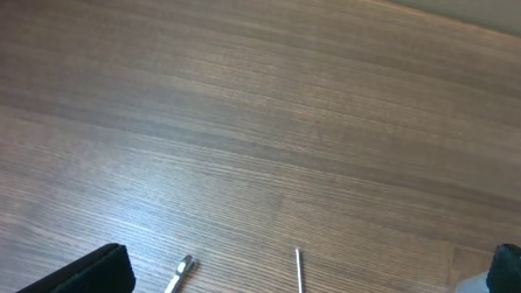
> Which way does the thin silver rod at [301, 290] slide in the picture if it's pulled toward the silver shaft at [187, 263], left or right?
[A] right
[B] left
B
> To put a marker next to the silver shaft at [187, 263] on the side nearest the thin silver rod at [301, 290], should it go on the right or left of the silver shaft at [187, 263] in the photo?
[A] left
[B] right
B
